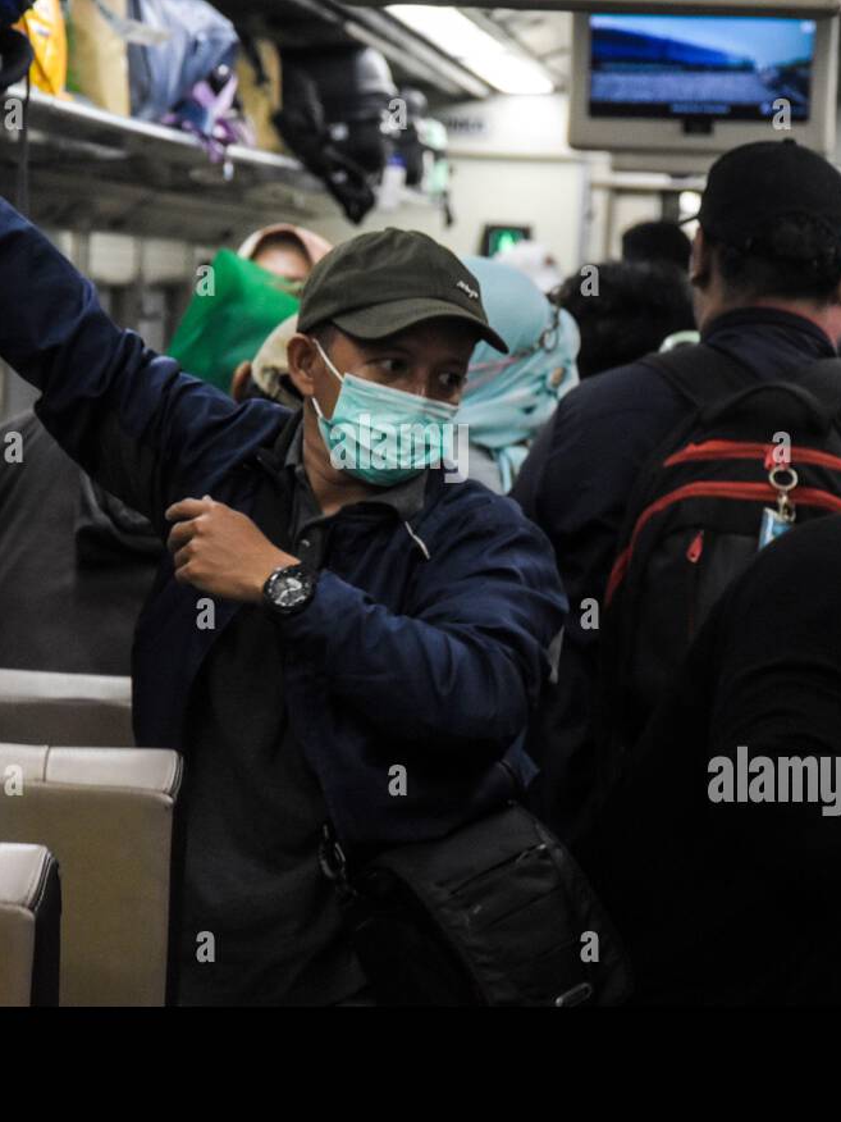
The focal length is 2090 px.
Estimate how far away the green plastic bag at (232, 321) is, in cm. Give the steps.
Edges: (266, 270), (182, 370)
Real size ~ 22.4 cm
Apparent size = sqrt((266 - 182)**2 + (370 - 270)**2) = 131 px
Depth = focal length * real size / apparent size = 2090 * 22.4 / 131 = 357.4 cm
